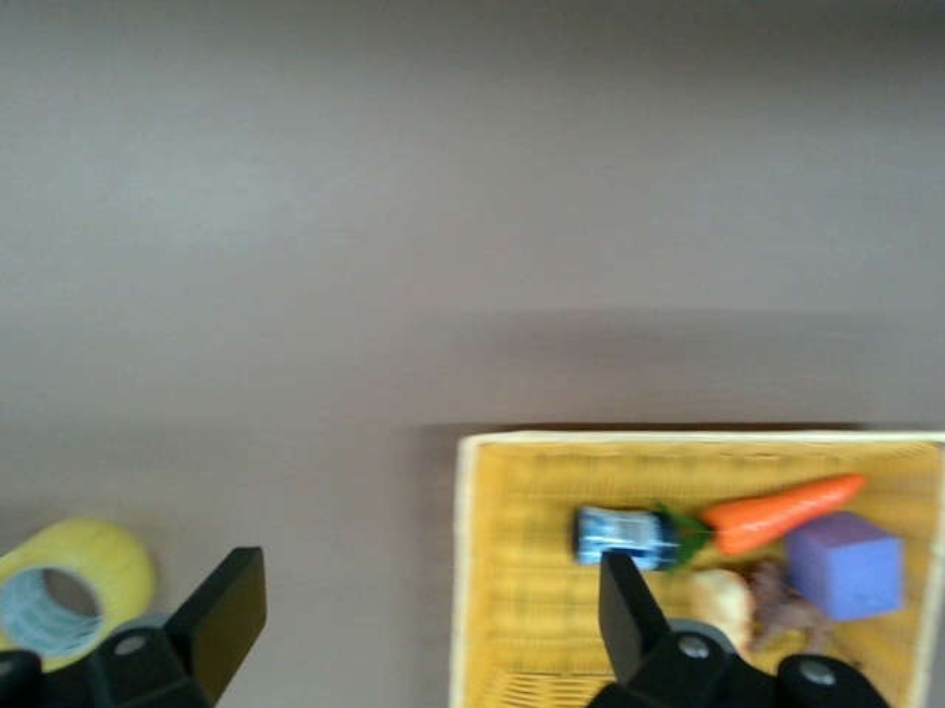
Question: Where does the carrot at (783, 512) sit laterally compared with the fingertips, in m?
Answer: right: 0.264 m

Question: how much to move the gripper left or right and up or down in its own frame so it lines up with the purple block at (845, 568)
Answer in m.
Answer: right: 0.301 m; down: 0.137 m

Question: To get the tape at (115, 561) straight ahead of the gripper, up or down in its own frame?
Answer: down

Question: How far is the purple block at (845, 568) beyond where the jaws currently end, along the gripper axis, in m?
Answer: about 0.260 m

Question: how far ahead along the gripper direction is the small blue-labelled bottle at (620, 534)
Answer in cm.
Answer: about 27.3 cm

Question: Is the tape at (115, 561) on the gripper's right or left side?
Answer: left

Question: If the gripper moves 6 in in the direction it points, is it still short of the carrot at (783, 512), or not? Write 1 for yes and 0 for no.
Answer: 1

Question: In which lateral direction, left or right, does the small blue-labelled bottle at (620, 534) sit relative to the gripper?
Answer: right

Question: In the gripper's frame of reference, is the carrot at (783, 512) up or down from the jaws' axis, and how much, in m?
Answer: down: 0.102 m

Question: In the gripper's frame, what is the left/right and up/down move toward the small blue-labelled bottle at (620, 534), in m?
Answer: right: 0.128 m; down: 0.114 m

